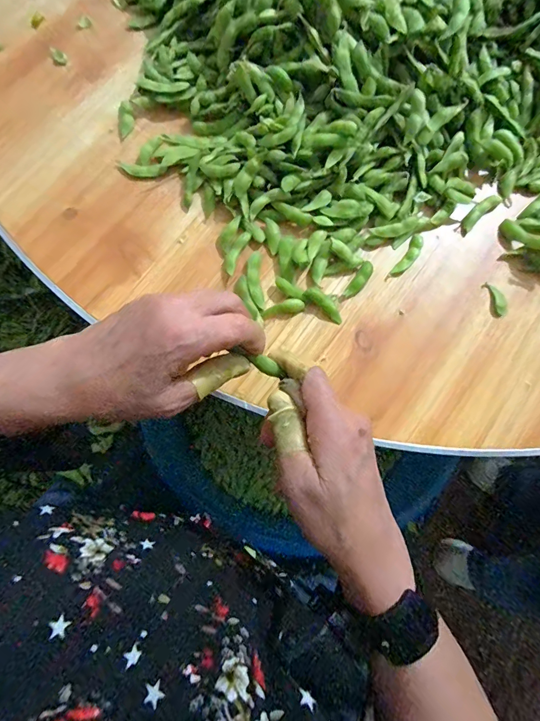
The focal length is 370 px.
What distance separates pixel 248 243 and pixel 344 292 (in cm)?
9.9

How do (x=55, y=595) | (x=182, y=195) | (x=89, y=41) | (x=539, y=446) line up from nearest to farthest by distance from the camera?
1. (x=55, y=595)
2. (x=539, y=446)
3. (x=182, y=195)
4. (x=89, y=41)

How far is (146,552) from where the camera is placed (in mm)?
253

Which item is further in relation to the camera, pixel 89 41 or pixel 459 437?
pixel 89 41

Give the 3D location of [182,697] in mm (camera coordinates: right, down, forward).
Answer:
(-44, 171, 198)

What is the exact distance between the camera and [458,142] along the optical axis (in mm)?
343

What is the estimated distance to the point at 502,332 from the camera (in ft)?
1.099

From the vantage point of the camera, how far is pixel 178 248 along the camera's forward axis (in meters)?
0.348

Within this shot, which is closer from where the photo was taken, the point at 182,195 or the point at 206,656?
the point at 206,656

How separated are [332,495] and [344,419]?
0.140ft

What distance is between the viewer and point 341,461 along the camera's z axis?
0.708 feet

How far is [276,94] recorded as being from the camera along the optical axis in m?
0.339

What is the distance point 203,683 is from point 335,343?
0.243m

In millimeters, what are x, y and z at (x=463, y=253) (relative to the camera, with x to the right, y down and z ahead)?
(185, -102, 349)

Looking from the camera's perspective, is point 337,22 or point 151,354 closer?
point 151,354

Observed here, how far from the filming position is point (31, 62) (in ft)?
1.282

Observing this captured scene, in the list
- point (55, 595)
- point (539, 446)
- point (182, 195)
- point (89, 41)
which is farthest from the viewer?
point (89, 41)

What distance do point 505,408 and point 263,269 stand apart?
245mm

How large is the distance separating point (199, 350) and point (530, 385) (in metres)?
0.292

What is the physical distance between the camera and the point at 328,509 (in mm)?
213

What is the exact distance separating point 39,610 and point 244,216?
0.313 metres

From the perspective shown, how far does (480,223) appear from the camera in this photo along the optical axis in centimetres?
35.6

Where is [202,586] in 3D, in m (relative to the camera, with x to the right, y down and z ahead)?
(-0.042, 0.142, 0.241)
